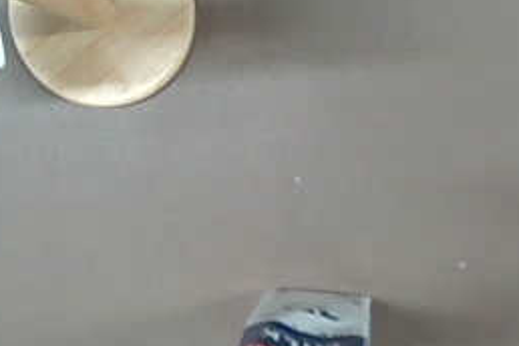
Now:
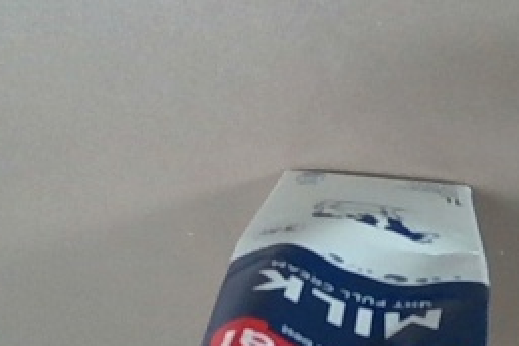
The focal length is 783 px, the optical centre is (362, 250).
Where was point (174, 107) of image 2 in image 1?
[212, 242]
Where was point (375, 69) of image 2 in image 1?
[325, 225]
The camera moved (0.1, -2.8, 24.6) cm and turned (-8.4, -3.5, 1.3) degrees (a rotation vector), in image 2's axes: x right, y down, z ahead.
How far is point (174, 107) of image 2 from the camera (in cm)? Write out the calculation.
Same point in image 1: (212, 242)
Lens distortion: small
With the camera's turn undone = (212, 242) rotated by (8.4, 3.5, -1.3) degrees = (258, 130)
Parallax in x = 258 − 174 = 84 px
Pixels from centre = 258 − 362 = -104 px
Depth = (focal length × move right − pixels from centre × move ahead) / parallax = (783 × 0.1 − (-104) × 24.6) / 84 = (78.3 − (-2558.4)) / 84 = 2636.7 / 84 = 31.4 cm
